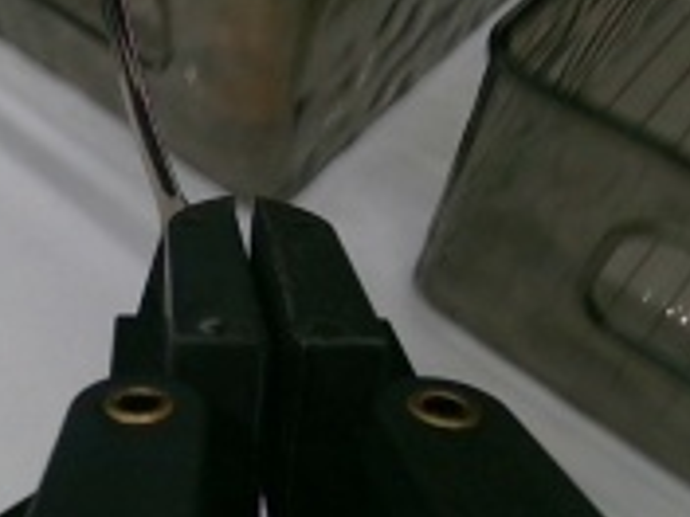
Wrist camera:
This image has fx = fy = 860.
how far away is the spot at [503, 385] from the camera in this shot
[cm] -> approximately 20.7 cm
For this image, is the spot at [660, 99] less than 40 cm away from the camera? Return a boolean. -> true
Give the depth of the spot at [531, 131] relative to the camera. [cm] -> approximately 15.9 cm
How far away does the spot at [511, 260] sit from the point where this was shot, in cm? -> approximately 18.8 cm
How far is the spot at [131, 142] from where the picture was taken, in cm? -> approximately 23.3 cm
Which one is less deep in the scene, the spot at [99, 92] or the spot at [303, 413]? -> the spot at [303, 413]
